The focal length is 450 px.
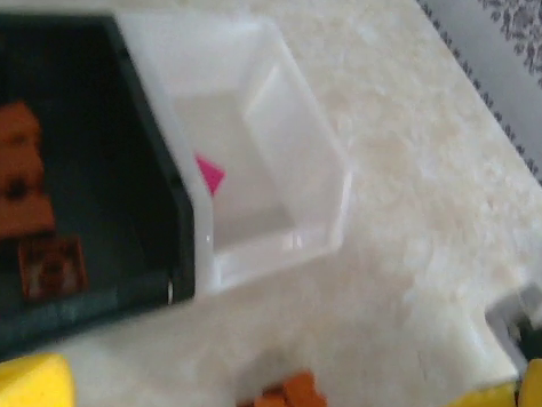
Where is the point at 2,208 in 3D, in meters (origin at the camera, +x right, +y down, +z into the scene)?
(-0.145, 0.003, 0.249)

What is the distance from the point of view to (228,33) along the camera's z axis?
335mm

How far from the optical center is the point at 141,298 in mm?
254

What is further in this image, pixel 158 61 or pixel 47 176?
pixel 158 61

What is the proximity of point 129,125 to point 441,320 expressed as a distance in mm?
300

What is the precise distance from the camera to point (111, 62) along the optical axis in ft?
0.910

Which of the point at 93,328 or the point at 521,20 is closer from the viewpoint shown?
the point at 93,328

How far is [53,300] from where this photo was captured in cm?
22.9

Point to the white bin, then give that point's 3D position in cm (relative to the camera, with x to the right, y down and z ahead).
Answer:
(291, 167), at (1.6, -2.8, 35.6)

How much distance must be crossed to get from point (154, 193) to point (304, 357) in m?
0.156

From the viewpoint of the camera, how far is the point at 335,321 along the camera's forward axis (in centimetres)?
34.1

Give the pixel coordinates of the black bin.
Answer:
(153, 236)

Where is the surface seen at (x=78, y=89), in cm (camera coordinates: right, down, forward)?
(-13.0, -7.7, 31.3)

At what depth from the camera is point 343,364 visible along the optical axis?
0.327m

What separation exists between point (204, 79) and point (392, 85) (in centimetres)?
25.0

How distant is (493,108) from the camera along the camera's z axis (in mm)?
660

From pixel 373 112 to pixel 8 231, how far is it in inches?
14.22

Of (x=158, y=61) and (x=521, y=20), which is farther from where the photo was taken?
(x=521, y=20)

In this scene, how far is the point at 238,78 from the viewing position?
384mm
